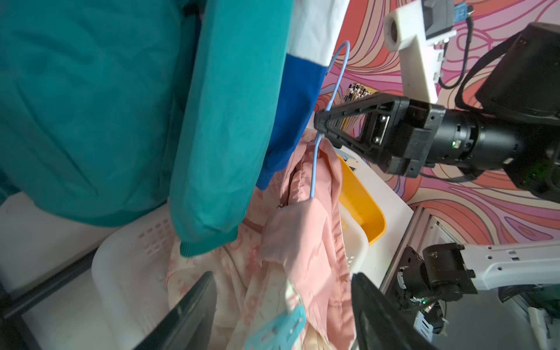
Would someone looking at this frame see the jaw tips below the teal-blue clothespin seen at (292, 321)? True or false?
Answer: False.
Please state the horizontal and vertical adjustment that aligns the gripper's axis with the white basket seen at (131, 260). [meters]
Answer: 0.195 m to the left, then 0.123 m down.
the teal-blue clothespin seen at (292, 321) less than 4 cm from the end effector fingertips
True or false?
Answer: False.
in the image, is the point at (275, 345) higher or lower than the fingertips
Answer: Lower.
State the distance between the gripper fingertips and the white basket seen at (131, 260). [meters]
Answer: About 0.258 m.
